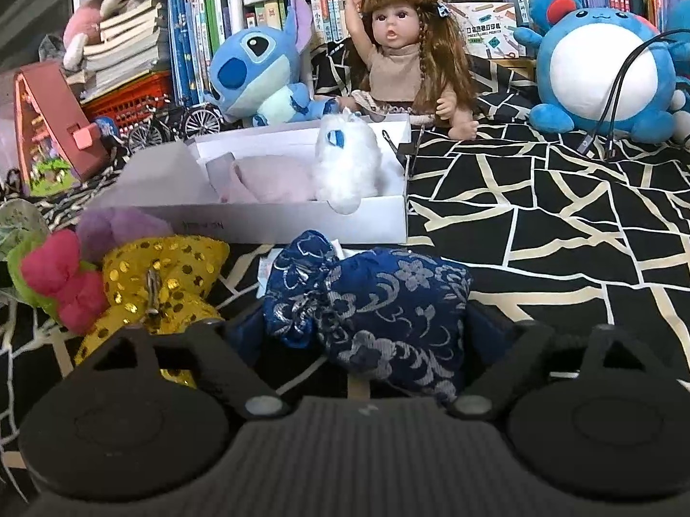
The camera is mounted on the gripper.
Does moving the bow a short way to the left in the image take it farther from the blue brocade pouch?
yes
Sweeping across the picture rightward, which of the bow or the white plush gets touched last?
the white plush
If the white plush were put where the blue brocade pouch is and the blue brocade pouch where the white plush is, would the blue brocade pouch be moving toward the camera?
no
